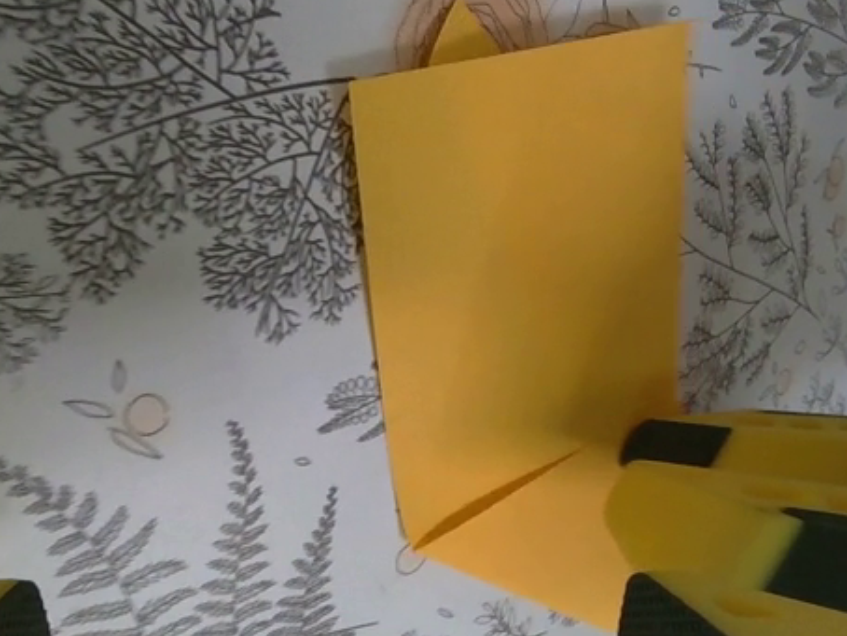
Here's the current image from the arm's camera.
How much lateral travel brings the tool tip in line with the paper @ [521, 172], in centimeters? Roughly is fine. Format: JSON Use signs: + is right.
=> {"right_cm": 4}
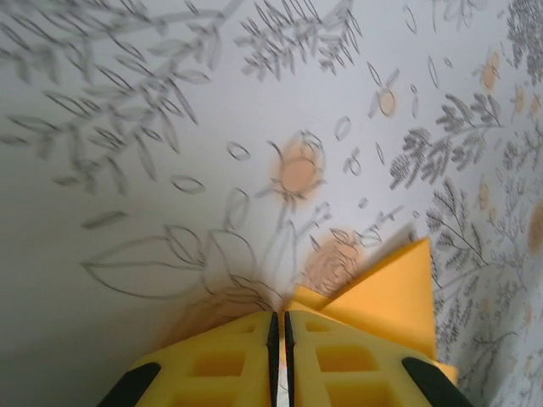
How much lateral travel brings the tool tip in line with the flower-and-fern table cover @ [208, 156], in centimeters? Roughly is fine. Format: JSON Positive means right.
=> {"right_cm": -2}
